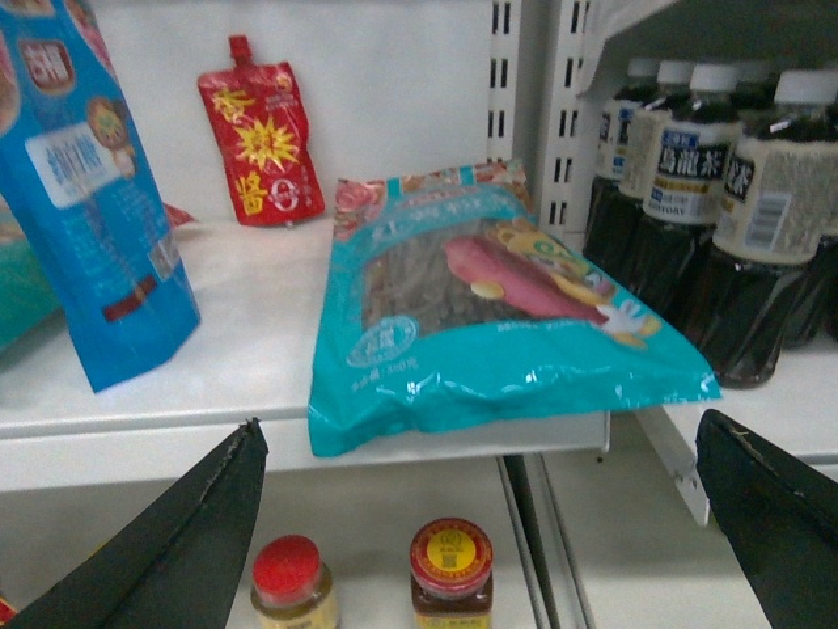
- How far across, left or right, is the teal snack packet at column 76, row 182 from the jaws?
[a] left: 191 mm
[b] right: 191 mm
- a
- What is the separation between the fingertips and the teal noodle packet at column 464, row 320?
[a] 189 mm
[b] 324 mm
[c] 110 mm
[d] 555 mm
- a
- The teal snack packet at column 76, row 182 is how far from the camera?
[a] 592 mm
[b] 56 mm
[c] 122 mm
[d] 269 mm
- d
